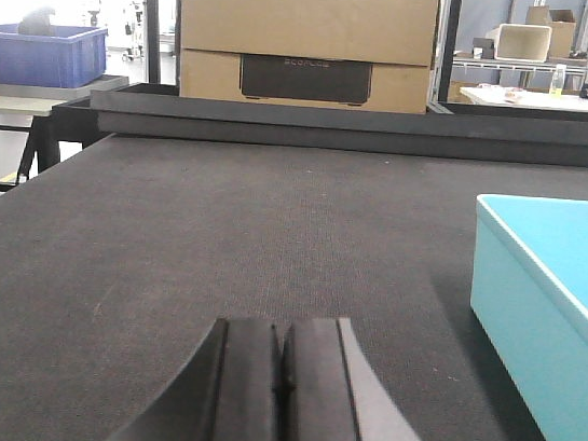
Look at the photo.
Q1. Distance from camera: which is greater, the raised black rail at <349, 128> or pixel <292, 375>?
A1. raised black rail at <349, 128>

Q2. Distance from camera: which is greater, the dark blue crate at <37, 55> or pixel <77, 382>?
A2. dark blue crate at <37, 55>

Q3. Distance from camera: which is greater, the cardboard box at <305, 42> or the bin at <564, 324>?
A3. cardboard box

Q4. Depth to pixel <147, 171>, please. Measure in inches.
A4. 31.5

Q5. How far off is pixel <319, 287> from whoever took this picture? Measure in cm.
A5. 49.5

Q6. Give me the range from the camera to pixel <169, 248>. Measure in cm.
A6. 55.2

